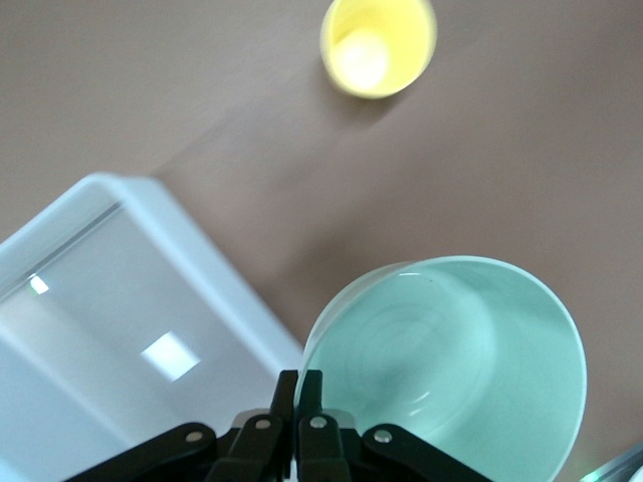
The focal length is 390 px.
**Question:** Of the bowl at (452, 362) and point (90, 403), which has the smaller depth?
**Answer:** the bowl at (452, 362)

**Question:** Work out how far point (423, 395) is from the camera's viewpoint. Roughly is fine.
**Answer:** about 8 in

**Question:** The bowl at (452, 362) from point (478, 178), distance? Roughly is fine.
**Answer:** about 10 in

**Question:** What depth would a depth sensor at the camera report for point (271, 15)? Roughly is fine.
**Answer:** about 13 in

**Question:** For this image, determine the depth of point (625, 174). Roughly is fine.
**Answer:** about 16 in

**Question:** Can you tell if point (344, 159) is more than 9 in away from the camera? Yes or no?
**Answer:** yes

**Question:** Is point (422, 127) less than 30 in out from the lens? Yes or no?
**Answer:** yes

